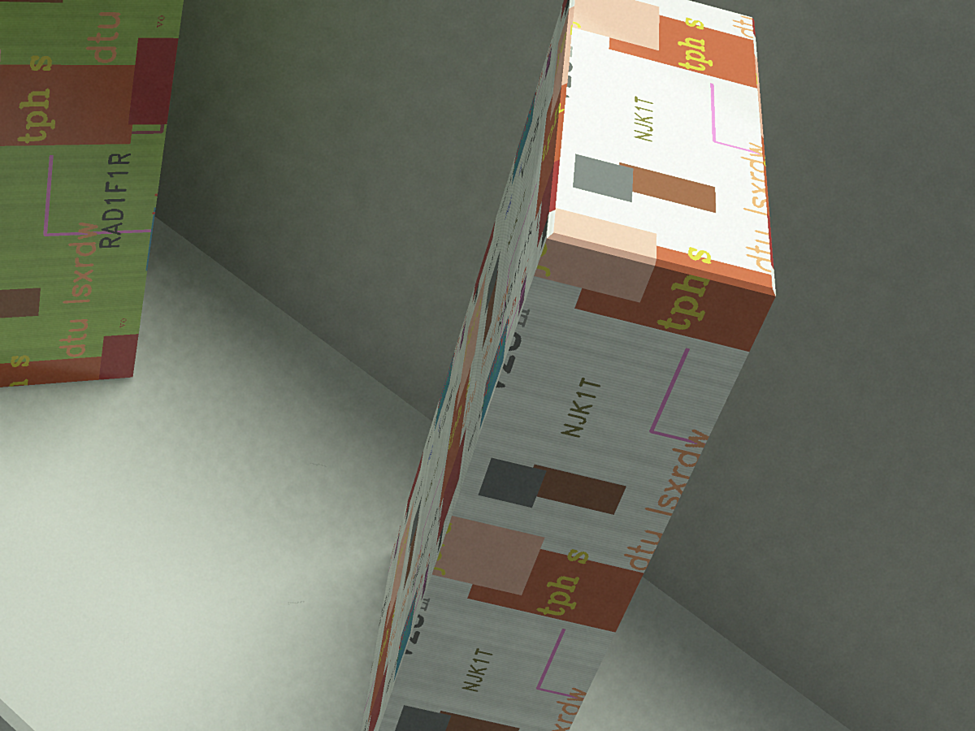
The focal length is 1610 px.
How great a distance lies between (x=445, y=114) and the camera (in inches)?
16.15

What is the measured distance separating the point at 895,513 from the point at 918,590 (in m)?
0.021

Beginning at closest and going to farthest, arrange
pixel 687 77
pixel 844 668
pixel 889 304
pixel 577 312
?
pixel 577 312 → pixel 687 77 → pixel 889 304 → pixel 844 668

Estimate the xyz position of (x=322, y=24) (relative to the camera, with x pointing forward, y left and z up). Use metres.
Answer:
(0.422, 0.043, 0.089)

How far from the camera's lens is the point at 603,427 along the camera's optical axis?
0.885 feet

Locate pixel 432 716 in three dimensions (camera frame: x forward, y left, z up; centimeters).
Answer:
(32.6, 1.1, -7.1)

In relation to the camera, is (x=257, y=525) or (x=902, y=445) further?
(x=257, y=525)

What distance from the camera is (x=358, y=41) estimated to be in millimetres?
417

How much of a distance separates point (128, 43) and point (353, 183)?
0.287 ft

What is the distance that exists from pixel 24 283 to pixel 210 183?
8.4 centimetres

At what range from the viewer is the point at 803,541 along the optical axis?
400 mm

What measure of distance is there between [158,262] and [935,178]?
244 millimetres

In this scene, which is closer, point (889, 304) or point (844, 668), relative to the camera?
point (889, 304)

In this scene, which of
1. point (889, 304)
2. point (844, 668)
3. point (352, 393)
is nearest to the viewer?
point (889, 304)

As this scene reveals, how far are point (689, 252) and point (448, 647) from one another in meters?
0.102

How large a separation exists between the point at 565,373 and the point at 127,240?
18.5 cm

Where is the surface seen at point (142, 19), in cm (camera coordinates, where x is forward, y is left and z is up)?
(36.8, 7.9, 7.9)

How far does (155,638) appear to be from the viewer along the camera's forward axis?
1.268 ft

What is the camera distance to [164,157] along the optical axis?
0.486 m

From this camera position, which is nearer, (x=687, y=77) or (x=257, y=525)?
(x=687, y=77)

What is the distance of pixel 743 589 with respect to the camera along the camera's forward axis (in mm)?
419

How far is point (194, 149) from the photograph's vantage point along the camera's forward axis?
47.5 cm

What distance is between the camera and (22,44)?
1.186 feet
